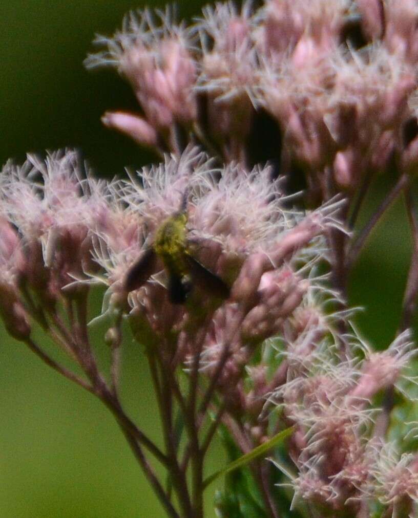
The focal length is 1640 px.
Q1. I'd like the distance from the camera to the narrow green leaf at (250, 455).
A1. 17.3 centimeters

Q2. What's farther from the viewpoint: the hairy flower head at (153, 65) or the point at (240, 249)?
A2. the hairy flower head at (153, 65)

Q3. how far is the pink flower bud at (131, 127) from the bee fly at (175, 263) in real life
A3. 3.5 centimeters

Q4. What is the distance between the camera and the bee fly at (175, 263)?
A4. 18.1 centimeters

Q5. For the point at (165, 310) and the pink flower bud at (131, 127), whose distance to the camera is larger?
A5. the pink flower bud at (131, 127)

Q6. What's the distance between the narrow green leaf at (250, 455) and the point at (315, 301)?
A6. 3.4 centimeters

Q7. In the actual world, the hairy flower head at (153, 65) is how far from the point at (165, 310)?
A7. 4.5 centimeters

